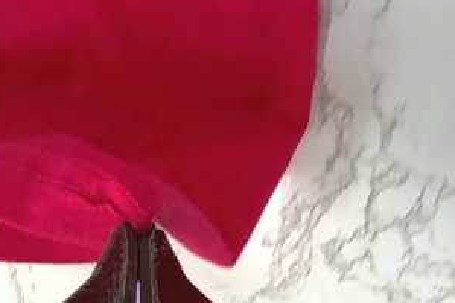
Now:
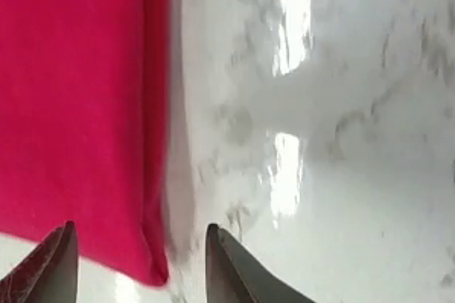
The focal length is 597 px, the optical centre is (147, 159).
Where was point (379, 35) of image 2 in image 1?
out of view
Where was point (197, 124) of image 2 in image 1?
out of view
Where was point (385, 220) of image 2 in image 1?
out of view
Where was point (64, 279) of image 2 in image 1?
on the gripper
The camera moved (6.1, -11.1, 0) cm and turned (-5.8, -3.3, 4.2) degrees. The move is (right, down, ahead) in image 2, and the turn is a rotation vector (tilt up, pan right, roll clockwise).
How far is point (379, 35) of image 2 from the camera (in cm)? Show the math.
In image 1: out of view, so can't triangulate
Estimated depth ≈ 14.3 cm
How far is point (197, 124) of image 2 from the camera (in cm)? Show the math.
In image 1: out of view, so can't triangulate
Estimated depth ≈ 18.2 cm
